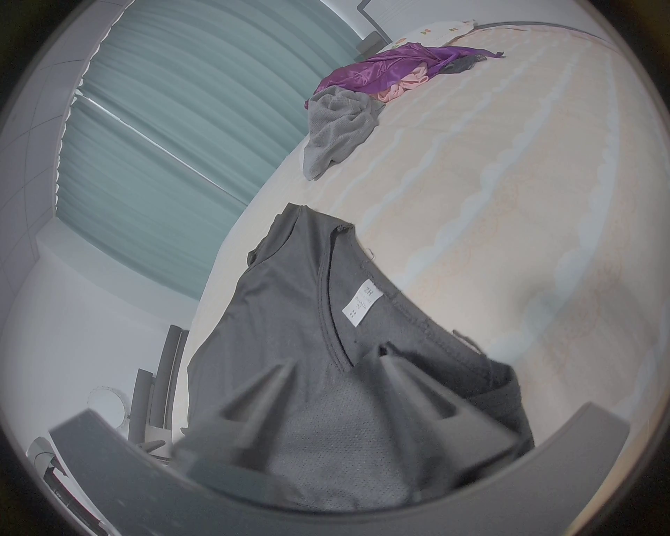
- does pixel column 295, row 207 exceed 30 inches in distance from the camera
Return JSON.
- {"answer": false}
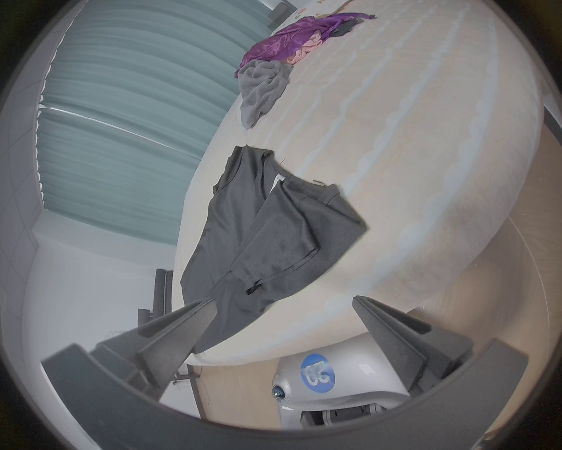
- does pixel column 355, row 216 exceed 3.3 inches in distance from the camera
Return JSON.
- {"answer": true}
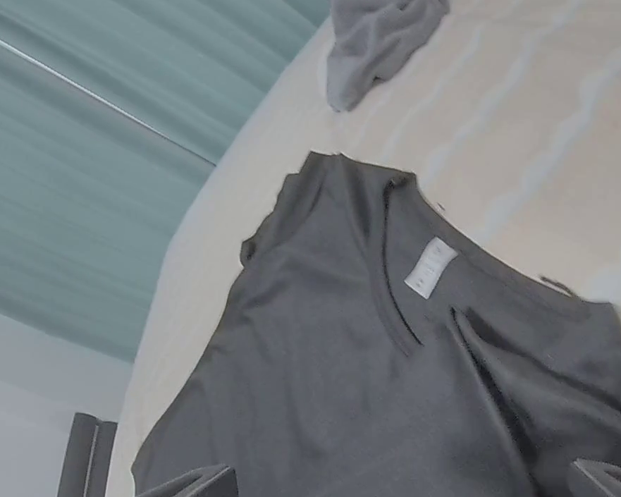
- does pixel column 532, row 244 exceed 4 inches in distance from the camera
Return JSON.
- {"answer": true}
